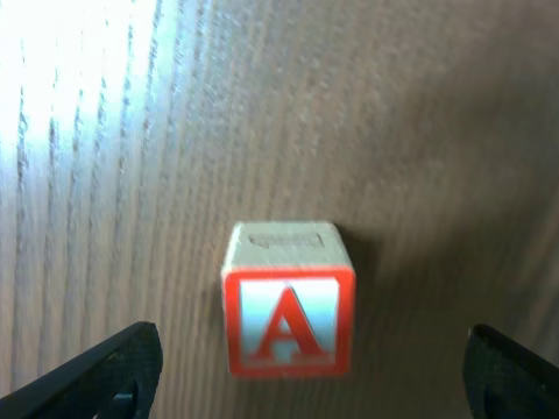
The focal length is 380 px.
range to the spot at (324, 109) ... 10.5 cm
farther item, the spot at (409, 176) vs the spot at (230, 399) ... the spot at (230, 399)
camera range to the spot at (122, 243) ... 11.6 cm
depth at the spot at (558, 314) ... 12.9 cm
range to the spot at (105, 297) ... 12.2 cm
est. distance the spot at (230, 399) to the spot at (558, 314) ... 12.3 cm
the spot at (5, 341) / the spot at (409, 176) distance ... 13.7 cm
